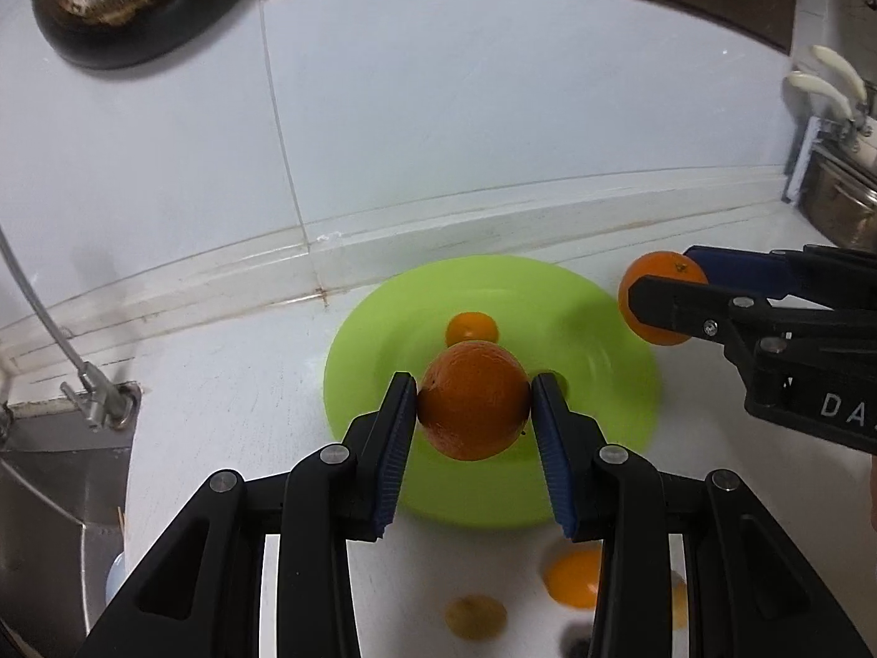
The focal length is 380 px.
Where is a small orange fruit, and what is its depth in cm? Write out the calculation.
Pixel: (475, 389)
Edge pixels: (473, 340), (473, 460)
Size in the image = 460 − 340 = 120 px
Actual size ≈ 3.7 cm
Depth = focal length × actual size / size in the image = 380 × 3.7 / 120 = 11.7 cm
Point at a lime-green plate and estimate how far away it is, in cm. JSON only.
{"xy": [558, 324], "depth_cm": 27.6}
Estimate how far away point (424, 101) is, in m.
0.26
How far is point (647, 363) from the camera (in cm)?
23.3
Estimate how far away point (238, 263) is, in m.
0.28
